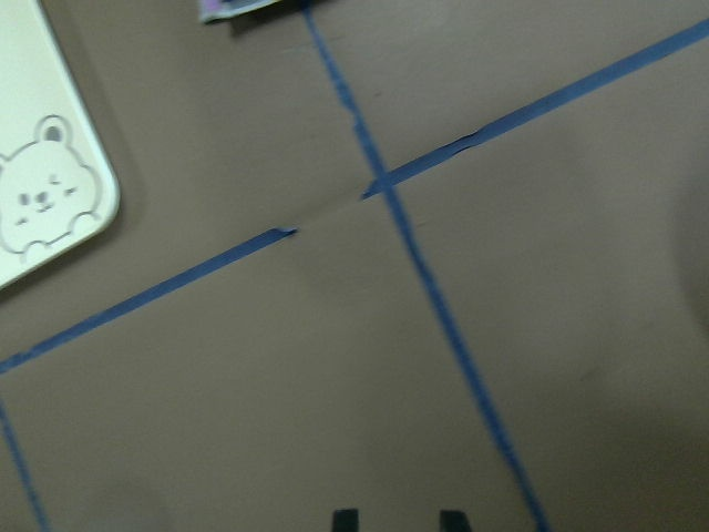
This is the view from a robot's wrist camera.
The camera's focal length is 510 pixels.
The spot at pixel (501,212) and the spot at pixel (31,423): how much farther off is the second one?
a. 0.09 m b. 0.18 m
a
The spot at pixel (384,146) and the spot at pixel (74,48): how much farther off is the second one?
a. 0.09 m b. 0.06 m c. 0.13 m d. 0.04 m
b
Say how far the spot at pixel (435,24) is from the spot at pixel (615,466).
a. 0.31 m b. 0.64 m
a
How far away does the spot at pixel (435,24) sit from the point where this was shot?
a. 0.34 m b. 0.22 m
a
